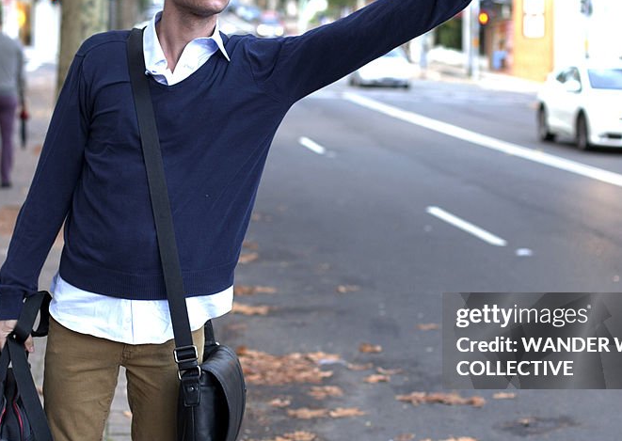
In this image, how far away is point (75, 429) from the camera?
3540 mm

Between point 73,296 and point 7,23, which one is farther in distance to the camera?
point 7,23

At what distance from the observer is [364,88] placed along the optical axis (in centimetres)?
4658

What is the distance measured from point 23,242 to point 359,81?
43.9m

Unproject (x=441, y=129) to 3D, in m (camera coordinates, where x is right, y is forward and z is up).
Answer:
(2.58, 27.54, 1.80)

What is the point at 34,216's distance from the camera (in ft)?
11.6

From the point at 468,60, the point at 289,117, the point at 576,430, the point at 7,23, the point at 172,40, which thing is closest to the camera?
the point at 172,40

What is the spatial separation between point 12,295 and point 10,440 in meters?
0.37

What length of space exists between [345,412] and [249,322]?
89.9 inches

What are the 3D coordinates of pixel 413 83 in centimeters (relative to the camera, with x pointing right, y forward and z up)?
(392, 5338, 525)

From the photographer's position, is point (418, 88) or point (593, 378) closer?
point (593, 378)

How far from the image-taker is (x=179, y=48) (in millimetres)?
3443

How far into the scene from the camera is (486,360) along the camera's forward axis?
7.04 metres

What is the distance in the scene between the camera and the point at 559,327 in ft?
21.5

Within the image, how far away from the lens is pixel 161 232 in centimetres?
337

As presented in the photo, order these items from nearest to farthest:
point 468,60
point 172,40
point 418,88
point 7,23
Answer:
point 172,40 < point 418,88 < point 468,60 < point 7,23

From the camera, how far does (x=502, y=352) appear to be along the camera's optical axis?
6.62 meters

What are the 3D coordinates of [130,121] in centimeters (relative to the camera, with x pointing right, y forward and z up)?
(-43, 336, 24)

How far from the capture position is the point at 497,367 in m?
6.99

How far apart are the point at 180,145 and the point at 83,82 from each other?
0.28 m

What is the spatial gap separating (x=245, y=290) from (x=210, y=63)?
22.5 ft

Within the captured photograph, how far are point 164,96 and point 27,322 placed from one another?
26.7 inches

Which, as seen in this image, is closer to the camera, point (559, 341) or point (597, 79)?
point (559, 341)
